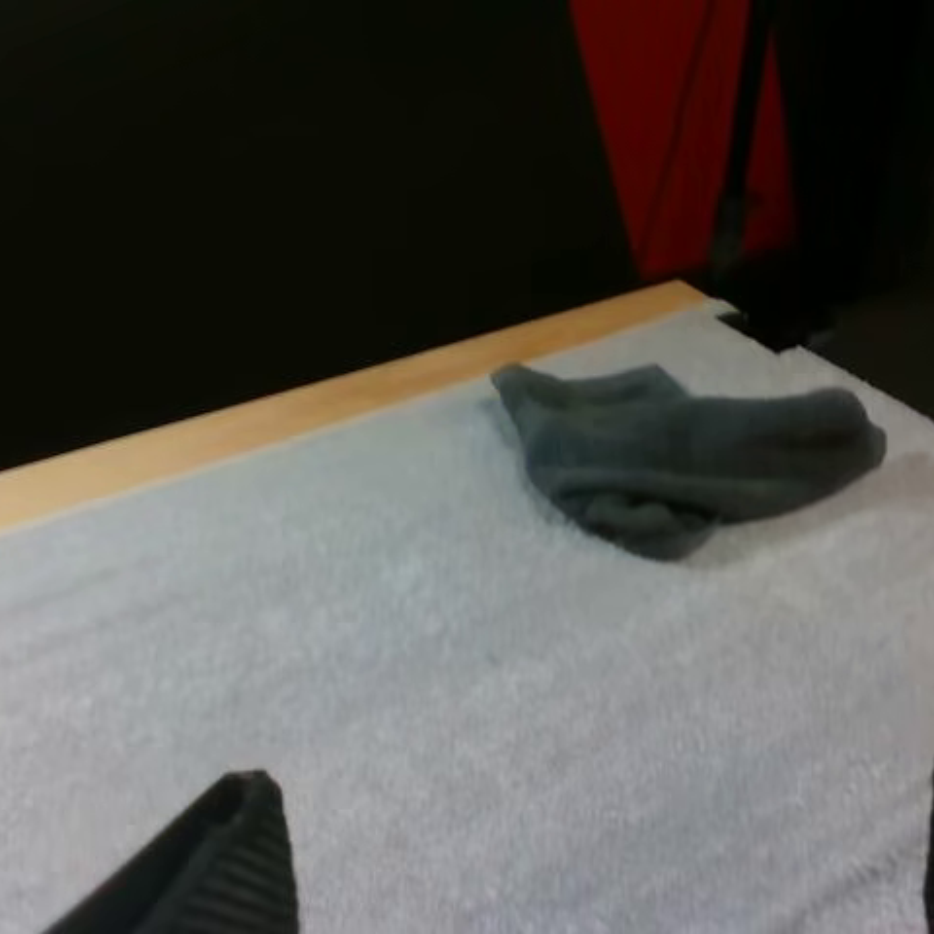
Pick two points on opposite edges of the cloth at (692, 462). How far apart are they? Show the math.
True span ≈ 20.7 cm
Edges: (526, 462), (880, 462)
Span in the image = 880 − 526 = 354 px
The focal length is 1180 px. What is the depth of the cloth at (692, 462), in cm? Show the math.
Depth = focal length × true span ÷ span in the image = 1180 × 20.7 ÷ 354 = 69.0 cm
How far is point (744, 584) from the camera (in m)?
0.606
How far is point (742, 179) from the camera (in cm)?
107.7
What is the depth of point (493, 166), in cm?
108.8
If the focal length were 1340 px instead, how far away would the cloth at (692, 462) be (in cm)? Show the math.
Depth = focal length × true span ÷ span in the image = 1340 × 20.7 ÷ 354 = 78.4 cm
